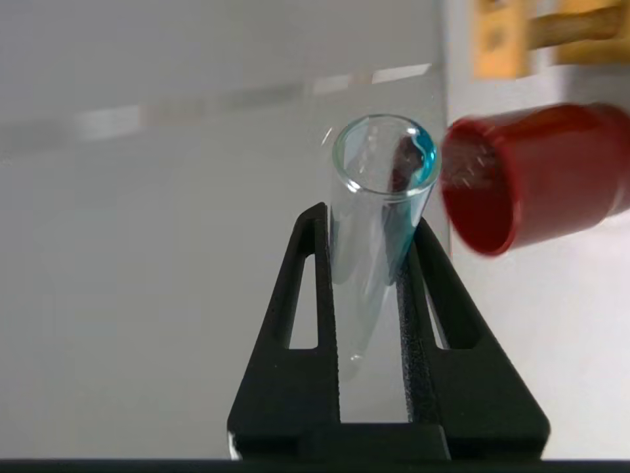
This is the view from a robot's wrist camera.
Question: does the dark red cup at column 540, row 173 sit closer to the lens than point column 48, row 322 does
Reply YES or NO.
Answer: YES.

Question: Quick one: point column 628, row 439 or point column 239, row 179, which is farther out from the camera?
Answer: point column 239, row 179

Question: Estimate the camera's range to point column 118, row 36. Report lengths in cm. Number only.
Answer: 32.9

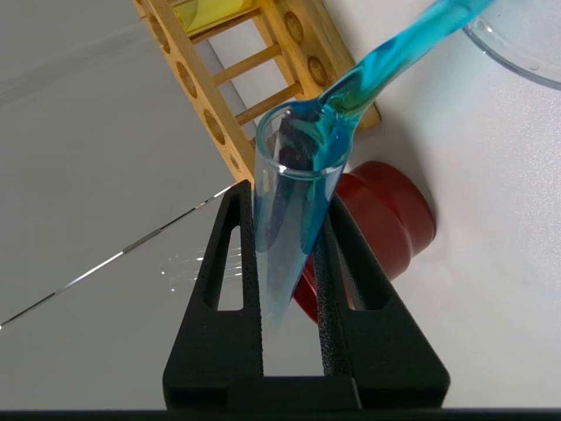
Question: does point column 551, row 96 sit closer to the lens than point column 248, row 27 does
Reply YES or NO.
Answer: YES.

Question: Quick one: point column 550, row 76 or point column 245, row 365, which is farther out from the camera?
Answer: point column 550, row 76

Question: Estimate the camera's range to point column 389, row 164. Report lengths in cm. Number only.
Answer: 24.9

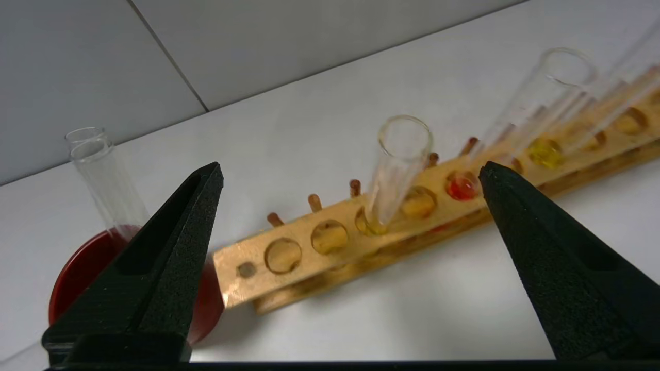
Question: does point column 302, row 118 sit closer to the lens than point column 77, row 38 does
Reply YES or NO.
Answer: NO.

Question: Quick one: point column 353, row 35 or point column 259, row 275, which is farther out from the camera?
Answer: point column 353, row 35

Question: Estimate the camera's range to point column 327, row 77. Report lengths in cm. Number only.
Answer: 36.7

